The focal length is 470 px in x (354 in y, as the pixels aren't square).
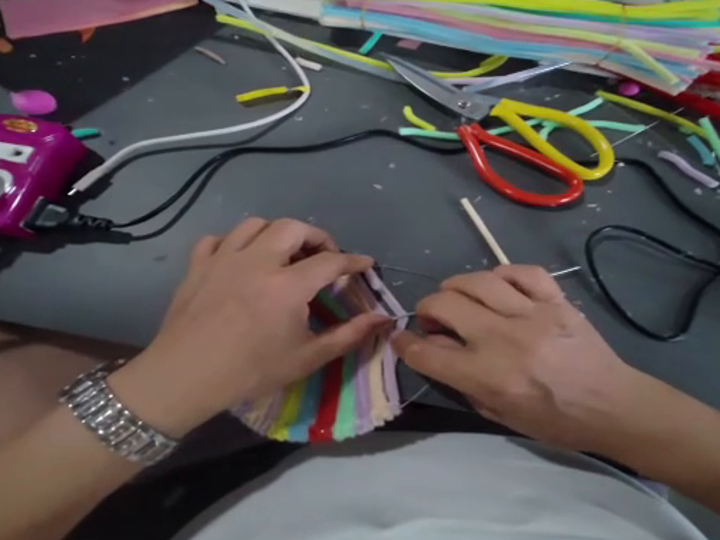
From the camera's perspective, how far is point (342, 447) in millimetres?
309

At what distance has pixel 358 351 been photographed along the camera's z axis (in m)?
0.282

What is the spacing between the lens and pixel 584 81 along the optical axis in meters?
0.365

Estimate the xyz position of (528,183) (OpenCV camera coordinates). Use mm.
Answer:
(122, -83, 325)

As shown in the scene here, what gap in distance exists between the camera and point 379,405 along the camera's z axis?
0.878 ft

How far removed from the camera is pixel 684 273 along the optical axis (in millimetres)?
307

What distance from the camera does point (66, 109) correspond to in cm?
33.8

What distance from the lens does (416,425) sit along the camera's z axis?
0.330 meters

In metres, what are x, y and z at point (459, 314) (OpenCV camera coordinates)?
(0.050, 0.029, 0.233)

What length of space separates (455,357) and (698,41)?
1.184 ft

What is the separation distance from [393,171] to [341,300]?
5.10 inches

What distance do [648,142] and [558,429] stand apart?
298 mm

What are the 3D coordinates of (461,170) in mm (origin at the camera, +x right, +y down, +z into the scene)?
(74, -95, 328)

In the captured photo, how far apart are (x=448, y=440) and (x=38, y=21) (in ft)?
1.684

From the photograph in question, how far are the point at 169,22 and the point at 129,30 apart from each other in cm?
3.3

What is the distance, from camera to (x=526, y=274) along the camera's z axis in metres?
0.238

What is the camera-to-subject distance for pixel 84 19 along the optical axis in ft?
1.208

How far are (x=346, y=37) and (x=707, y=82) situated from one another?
0.995ft
